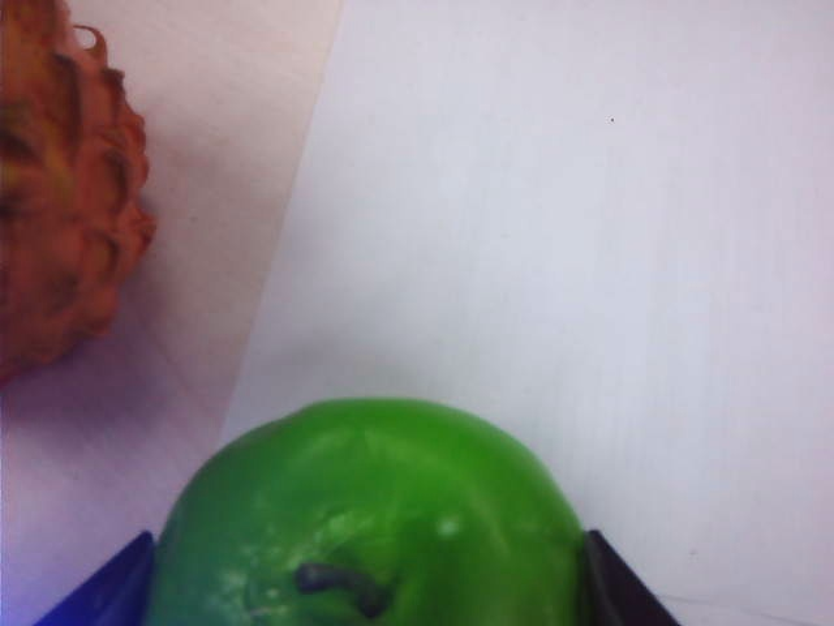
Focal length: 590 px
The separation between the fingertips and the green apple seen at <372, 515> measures 1.5 centimetres.
